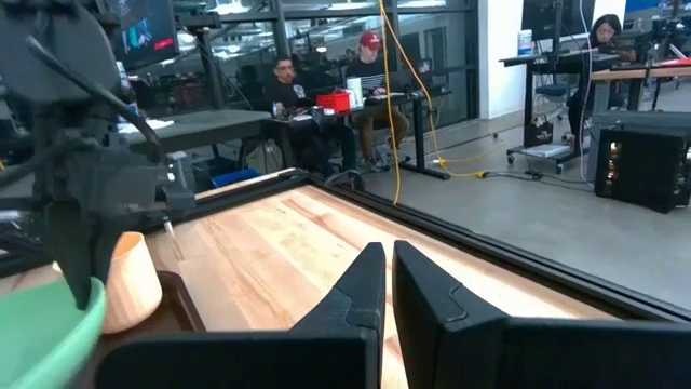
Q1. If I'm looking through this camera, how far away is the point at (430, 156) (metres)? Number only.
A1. 3.885

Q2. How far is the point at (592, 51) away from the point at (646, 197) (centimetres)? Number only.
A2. 118.6

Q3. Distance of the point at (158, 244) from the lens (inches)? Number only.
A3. 24.3

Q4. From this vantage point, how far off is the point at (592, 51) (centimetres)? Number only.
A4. 265.3

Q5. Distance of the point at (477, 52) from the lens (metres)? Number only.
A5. 4.723

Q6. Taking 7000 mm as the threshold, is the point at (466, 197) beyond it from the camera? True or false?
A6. False

